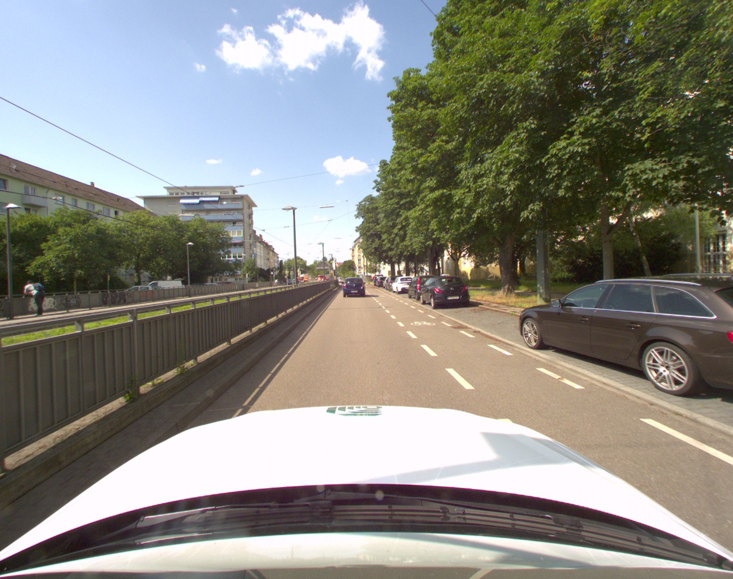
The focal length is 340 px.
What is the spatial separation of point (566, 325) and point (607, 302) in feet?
2.50

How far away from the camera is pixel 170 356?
4.35 meters

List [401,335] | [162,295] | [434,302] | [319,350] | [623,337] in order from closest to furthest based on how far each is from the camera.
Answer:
[623,337] < [319,350] < [401,335] < [434,302] < [162,295]

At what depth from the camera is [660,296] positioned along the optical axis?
475 centimetres

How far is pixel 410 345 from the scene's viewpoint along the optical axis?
7.73m

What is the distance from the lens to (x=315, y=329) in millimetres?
10107

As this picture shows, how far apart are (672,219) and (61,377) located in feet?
103

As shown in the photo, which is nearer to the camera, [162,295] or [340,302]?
[340,302]

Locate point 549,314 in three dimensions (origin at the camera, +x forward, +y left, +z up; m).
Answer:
(6.70, -3.45, -0.46)

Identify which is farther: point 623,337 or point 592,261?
point 592,261

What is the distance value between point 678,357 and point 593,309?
1430 mm

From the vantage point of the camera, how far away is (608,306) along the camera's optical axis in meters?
5.54

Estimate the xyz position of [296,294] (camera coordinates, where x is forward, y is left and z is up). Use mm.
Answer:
(14613, 3052, -210)

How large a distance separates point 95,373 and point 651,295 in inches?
260

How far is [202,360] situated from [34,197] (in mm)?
52449

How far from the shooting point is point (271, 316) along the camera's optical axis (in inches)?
388

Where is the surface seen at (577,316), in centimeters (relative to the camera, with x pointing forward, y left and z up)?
(598, -354, -44)

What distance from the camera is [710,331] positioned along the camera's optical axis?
406cm

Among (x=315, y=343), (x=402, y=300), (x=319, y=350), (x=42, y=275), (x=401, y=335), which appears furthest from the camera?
(x=42, y=275)

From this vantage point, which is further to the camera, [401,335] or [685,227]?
[685,227]

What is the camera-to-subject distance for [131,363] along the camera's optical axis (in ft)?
11.8

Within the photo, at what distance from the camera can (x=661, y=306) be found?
473 centimetres

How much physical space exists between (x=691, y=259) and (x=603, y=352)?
28853 millimetres
